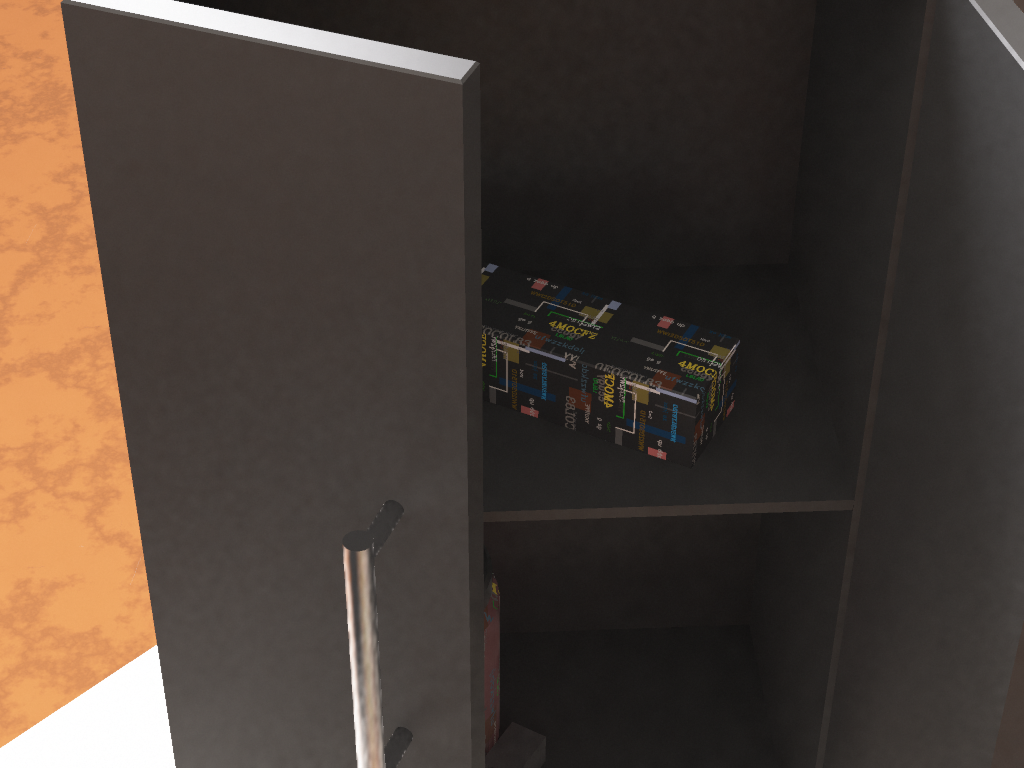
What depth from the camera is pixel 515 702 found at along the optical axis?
1.056 meters

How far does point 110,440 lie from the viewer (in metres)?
2.225

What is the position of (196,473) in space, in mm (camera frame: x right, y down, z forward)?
(-119, 34, 759)

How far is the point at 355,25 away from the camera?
862 millimetres

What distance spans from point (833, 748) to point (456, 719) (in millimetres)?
202

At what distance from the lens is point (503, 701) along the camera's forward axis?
1056 mm

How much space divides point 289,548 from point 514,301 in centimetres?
16.3

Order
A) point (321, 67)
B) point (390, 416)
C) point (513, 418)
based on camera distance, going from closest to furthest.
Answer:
1. point (321, 67)
2. point (390, 416)
3. point (513, 418)

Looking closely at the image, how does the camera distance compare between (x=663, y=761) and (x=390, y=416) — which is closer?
(x=390, y=416)

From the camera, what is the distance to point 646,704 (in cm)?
105.5

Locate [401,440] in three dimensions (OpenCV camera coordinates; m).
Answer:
(-0.039, 0.020, 0.708)

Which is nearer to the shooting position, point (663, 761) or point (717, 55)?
point (717, 55)

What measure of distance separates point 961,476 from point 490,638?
322mm

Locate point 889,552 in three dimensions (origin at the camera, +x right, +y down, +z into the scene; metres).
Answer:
(0.148, 0.066, 0.793)

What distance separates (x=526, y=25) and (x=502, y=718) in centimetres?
37.3

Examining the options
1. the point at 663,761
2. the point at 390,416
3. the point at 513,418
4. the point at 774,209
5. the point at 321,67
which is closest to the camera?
the point at 321,67

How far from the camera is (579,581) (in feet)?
3.523

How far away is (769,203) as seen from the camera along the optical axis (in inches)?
36.62

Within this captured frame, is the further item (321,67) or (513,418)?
(513,418)

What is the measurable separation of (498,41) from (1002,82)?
29.0cm

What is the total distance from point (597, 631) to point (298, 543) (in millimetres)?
366

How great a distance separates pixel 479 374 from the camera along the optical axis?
2.270 feet

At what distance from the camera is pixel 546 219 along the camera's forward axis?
3.048 ft
